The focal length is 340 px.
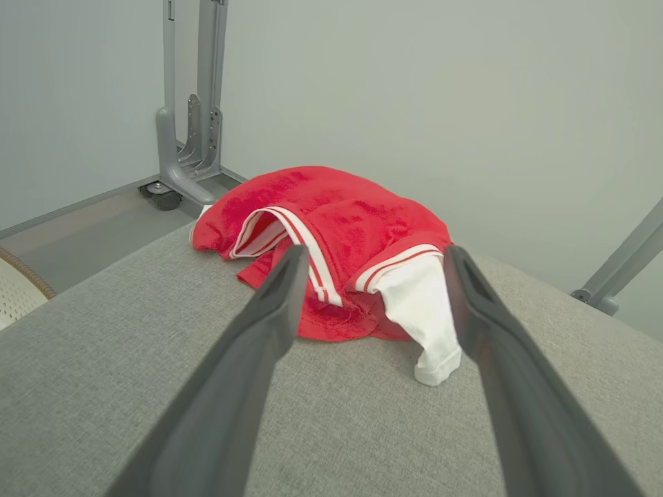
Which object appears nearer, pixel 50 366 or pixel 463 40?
pixel 50 366

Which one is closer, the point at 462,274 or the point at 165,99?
the point at 462,274

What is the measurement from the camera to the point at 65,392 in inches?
8.17

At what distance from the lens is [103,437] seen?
0.194m

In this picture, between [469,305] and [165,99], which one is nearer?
[469,305]

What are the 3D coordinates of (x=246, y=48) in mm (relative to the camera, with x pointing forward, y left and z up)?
(780, 195, 467)

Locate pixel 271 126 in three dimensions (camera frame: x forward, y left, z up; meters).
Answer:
(0.854, 0.149, 0.310)

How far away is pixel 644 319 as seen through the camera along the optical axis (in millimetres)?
635

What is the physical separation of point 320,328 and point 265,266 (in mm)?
78

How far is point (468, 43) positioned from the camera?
555mm

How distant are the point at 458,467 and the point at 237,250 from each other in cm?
24.0

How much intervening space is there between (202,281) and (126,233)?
0.958 metres

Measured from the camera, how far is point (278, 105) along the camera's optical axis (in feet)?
2.669

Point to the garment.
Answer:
[337, 228]

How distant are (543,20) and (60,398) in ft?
2.397

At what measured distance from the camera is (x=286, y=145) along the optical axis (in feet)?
2.814

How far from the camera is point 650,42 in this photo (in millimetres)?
428

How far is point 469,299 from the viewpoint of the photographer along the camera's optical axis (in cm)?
8.0
